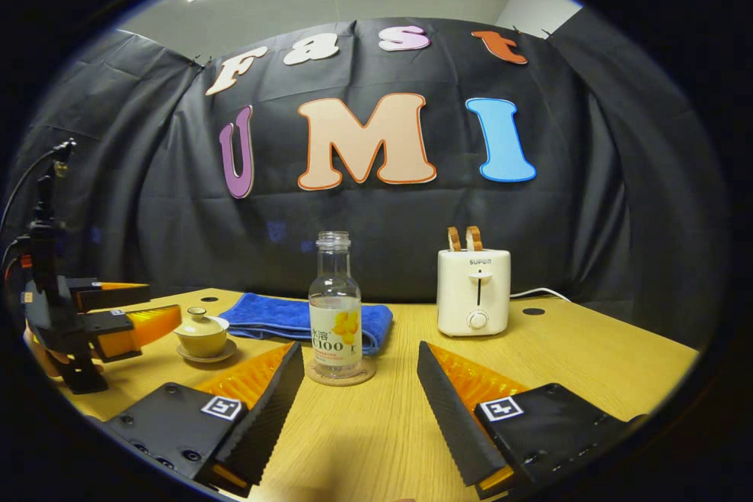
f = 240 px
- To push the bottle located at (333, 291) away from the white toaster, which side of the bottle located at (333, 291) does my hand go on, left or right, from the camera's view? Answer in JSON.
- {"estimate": "right"}
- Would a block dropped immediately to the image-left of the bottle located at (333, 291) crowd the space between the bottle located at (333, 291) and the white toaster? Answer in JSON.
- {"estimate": "no"}
